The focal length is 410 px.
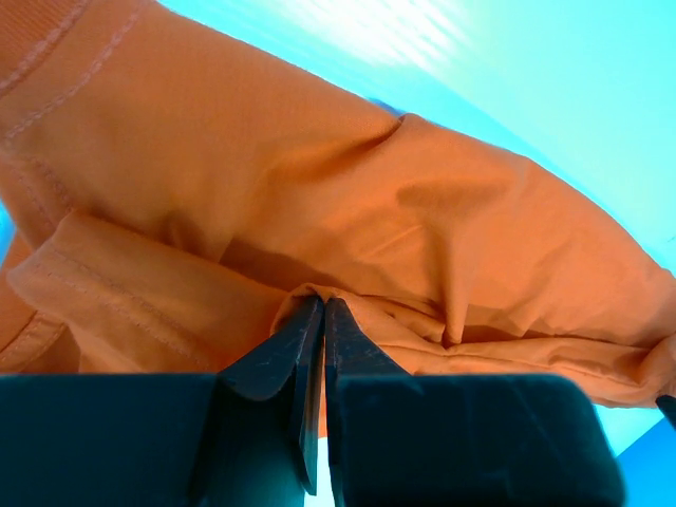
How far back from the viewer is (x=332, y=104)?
0.507 feet

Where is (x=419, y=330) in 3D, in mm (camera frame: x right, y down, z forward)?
(49, 44, 258)

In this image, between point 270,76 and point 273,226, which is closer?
point 270,76

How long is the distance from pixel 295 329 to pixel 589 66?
0.552ft

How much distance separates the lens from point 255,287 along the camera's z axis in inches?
6.86

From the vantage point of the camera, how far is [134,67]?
0.13 metres

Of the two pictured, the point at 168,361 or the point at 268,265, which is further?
the point at 268,265

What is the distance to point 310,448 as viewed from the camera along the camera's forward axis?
10.1 cm

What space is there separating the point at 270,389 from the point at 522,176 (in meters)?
0.18

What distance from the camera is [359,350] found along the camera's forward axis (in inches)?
3.68

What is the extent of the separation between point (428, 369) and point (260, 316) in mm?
146

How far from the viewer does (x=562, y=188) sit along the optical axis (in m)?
0.22

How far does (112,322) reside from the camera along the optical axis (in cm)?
15.2

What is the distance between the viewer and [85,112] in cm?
13.4

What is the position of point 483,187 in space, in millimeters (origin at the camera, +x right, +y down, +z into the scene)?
(69, -35, 200)

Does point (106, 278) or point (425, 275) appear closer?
point (106, 278)

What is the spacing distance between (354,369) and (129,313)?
0.11 m
